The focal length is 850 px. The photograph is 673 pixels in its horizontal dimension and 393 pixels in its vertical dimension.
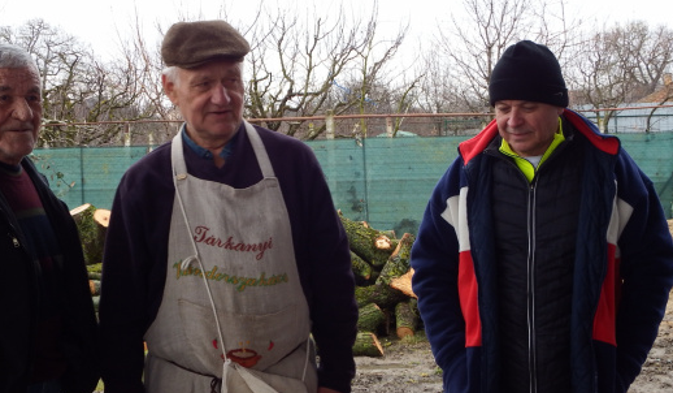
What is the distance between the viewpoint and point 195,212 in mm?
2455

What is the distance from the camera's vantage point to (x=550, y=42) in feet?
70.2

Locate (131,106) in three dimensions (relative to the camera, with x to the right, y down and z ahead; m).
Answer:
(-5.32, -2.34, 22.17)

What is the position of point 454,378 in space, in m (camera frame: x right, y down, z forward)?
(0.38, 0.58, 2.71)

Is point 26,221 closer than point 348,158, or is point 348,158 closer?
point 26,221

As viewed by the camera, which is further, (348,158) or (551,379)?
(348,158)

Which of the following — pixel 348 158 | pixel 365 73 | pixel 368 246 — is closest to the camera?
pixel 368 246

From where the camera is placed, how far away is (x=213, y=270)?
242cm

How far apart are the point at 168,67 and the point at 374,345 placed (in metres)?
5.82

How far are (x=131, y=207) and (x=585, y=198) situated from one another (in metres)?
1.34

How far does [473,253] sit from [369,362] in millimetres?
5272

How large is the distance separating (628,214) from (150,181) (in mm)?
1443

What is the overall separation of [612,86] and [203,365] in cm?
2678

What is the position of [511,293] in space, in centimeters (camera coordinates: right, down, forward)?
(54, 30, 262)

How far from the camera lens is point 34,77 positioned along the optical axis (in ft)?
8.37

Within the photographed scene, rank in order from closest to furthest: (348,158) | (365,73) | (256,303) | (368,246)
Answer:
(256,303) < (368,246) < (348,158) < (365,73)

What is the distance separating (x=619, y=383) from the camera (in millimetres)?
2627

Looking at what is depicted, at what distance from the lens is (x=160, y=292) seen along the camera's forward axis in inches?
97.9

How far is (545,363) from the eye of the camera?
2.57 m

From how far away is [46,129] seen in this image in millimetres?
15650

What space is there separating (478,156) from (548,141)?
0.73 ft

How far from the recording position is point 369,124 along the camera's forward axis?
2138 cm

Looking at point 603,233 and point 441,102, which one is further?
point 441,102
